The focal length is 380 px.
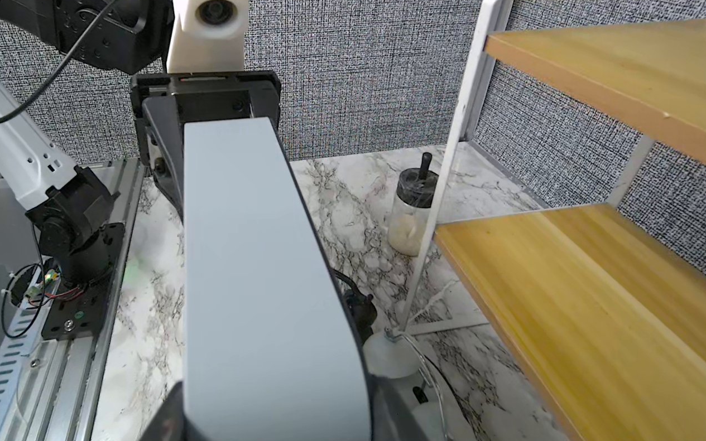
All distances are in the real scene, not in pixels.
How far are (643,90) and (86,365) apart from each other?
1.802 ft

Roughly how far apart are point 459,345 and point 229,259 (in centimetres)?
44.7

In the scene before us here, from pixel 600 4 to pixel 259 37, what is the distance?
1.864ft

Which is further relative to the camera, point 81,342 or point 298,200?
point 81,342

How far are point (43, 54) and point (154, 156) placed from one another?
2.089 feet

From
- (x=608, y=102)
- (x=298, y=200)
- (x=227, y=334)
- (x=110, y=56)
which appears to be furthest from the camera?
(x=110, y=56)

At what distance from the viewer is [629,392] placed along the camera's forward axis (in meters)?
0.296

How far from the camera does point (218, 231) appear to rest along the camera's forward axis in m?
0.118

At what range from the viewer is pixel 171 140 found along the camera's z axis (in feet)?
0.656

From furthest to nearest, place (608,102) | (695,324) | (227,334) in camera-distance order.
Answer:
(695,324)
(608,102)
(227,334)

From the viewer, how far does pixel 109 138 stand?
705 millimetres

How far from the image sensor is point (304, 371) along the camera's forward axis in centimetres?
9.3

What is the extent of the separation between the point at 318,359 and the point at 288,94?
0.756 meters

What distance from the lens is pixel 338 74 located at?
0.795 metres

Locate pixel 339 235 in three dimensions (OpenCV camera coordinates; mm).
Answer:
(-29, 21, 636)

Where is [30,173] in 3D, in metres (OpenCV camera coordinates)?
(-0.371, -0.049, 0.365)

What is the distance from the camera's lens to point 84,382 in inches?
15.64

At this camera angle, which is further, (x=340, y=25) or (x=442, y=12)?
(x=442, y=12)

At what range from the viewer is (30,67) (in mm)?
585

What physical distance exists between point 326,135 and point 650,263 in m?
0.617

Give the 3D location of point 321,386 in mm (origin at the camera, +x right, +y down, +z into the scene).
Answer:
(-8, 36, 92)

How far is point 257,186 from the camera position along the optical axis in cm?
13.6

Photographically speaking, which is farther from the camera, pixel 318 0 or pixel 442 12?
pixel 442 12
